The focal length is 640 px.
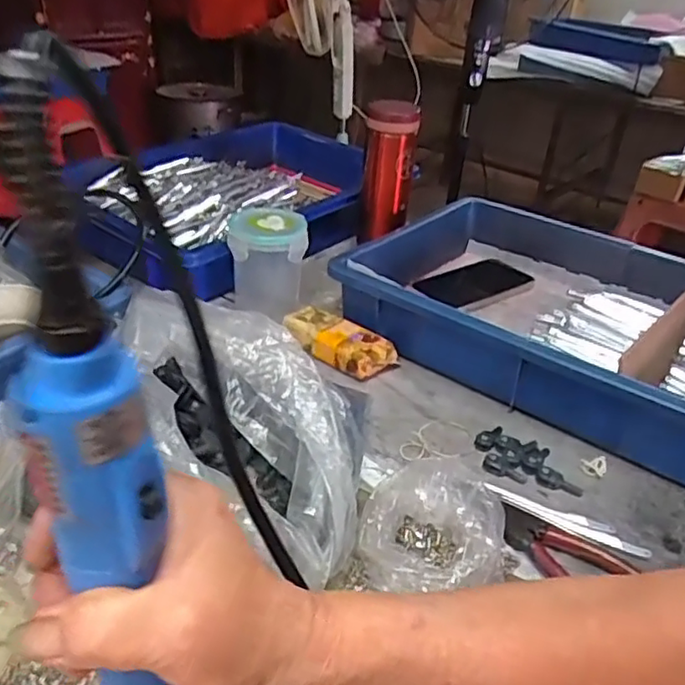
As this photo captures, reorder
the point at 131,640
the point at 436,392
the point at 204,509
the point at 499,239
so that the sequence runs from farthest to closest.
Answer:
1. the point at 499,239
2. the point at 436,392
3. the point at 204,509
4. the point at 131,640

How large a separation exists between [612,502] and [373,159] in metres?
0.454

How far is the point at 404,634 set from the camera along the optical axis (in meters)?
0.243

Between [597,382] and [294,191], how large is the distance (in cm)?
43.3

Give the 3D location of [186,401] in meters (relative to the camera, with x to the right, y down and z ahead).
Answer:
(-0.123, 0.047, 0.508)

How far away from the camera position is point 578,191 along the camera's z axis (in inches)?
88.11

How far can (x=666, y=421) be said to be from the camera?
46.5 centimetres

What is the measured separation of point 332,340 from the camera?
59.8 centimetres

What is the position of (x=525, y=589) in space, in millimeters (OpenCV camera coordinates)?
(79, 106, 276)

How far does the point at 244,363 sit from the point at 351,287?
0.204 metres

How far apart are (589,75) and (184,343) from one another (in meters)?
1.607

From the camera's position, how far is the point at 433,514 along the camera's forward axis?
42.6 cm

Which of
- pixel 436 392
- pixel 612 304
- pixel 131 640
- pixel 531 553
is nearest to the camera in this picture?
pixel 131 640

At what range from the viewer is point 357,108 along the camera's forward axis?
2051 millimetres

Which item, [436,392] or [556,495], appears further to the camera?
[436,392]

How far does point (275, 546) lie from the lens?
11.00 inches

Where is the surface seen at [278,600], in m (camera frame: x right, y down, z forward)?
(-0.023, 0.094, 0.235)

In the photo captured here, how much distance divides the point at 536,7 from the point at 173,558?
187.3 centimetres

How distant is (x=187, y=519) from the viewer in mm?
227

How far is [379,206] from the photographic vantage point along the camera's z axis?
0.807 metres

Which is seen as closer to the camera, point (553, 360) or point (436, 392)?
point (553, 360)

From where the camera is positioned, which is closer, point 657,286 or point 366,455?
point 366,455
